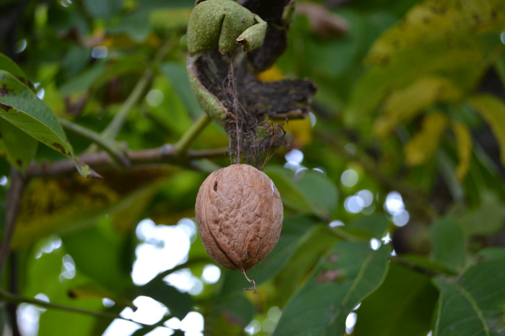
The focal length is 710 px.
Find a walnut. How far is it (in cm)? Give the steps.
Location: (238, 216)
Opposite edges: (236, 164), (247, 279)
Span in the image = sqrt((247 - 236)**2 + (279 - 164)**2) = 116 px
Real span ~ 4.2 cm
Depth = focal length * real span / span in the image = 710 * 4.2 / 116 = 25.7 cm
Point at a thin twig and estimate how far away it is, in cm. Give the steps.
Location: (132, 157)
Opposite edges: (25, 172), (226, 151)
Span in the image = sqrt((226 - 25)**2 + (172 - 151)**2) = 202 px
Real span ~ 9.5 cm
Depth = focal length * real span / span in the image = 710 * 9.5 / 202 = 33.4 cm
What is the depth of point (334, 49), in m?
0.452
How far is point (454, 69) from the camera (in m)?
0.459
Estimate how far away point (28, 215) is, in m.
0.403
